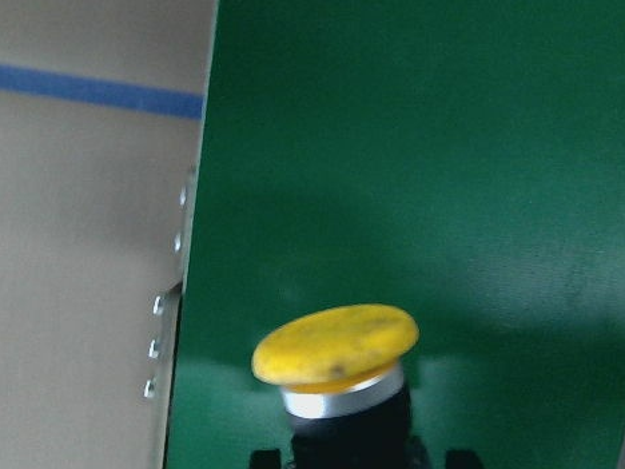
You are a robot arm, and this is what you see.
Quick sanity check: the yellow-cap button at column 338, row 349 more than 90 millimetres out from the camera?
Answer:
yes
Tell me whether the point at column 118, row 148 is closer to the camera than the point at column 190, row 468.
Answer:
no
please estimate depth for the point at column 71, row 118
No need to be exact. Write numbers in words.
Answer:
two hundred fifty-eight millimetres
